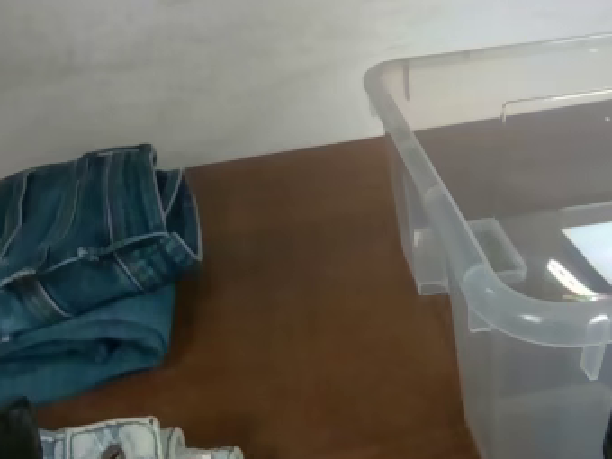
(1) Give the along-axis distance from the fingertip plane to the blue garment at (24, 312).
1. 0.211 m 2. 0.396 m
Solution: 1.
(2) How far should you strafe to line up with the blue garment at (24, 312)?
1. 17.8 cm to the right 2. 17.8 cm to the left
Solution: 2.
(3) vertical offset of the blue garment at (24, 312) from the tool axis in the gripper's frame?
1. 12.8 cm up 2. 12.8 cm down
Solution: 2.
